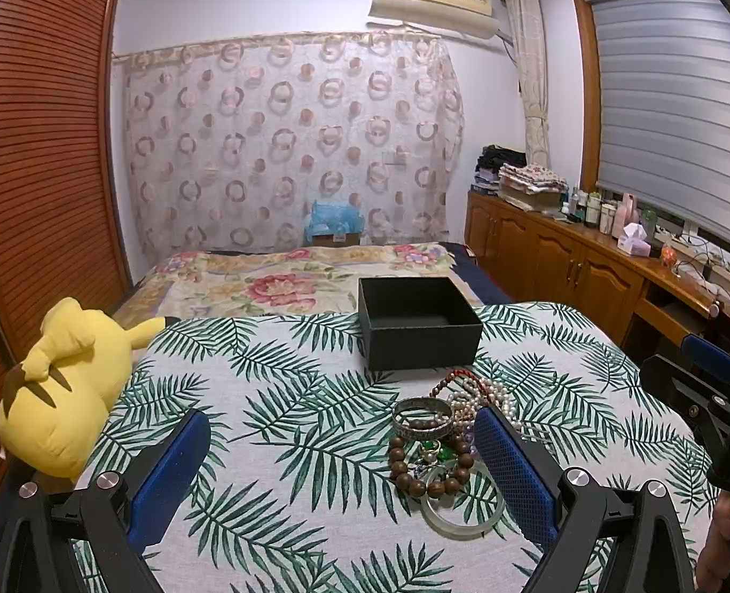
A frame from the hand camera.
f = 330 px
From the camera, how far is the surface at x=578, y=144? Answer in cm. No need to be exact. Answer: Approx. 157 cm
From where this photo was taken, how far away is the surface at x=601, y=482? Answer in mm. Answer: Approx. 208 mm
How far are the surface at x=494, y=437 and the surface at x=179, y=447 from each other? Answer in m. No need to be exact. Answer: Approx. 0.10 m
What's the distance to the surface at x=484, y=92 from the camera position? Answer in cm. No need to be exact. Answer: Approx. 194 cm
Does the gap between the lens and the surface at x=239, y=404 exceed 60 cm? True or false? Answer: False
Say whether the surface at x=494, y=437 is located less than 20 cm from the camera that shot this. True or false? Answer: True
